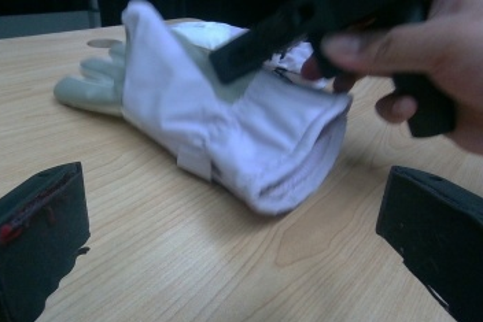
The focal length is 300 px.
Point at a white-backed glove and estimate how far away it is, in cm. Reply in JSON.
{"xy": [251, 132], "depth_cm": 18.4}
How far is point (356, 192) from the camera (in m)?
0.20
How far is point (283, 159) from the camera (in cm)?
17.0
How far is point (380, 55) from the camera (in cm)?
15.8
